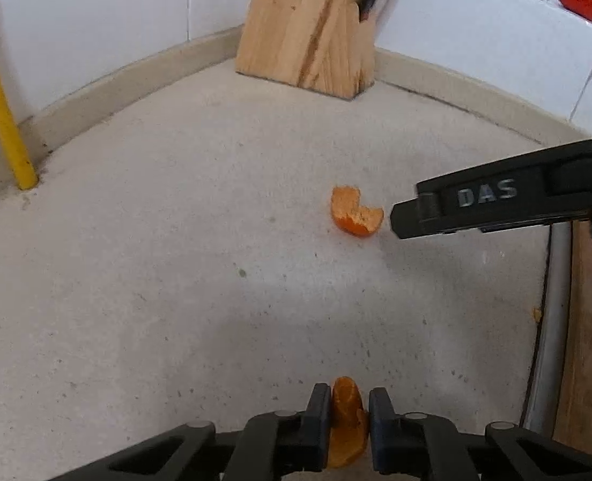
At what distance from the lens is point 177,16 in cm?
40.6

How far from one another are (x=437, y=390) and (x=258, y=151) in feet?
0.755

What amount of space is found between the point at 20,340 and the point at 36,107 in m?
0.235

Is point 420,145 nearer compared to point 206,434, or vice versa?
point 206,434

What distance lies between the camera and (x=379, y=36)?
1.462 feet

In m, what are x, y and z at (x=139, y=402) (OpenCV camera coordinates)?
(-0.076, 0.073, 0.168)

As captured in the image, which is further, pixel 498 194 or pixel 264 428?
pixel 498 194

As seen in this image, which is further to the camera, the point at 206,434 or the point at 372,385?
the point at 372,385

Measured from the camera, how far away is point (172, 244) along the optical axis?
243 mm

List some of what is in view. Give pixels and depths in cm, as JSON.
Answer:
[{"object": "desk", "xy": [133, 306], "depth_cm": 20.8}]

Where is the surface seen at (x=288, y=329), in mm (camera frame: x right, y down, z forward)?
(-4, 45, 202)

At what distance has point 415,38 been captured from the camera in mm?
423

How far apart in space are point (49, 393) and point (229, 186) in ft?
0.601

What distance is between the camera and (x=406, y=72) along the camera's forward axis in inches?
17.40

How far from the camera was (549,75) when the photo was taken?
0.358 metres

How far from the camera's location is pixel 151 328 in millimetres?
198

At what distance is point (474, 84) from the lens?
15.90 inches

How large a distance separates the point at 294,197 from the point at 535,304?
17.9cm
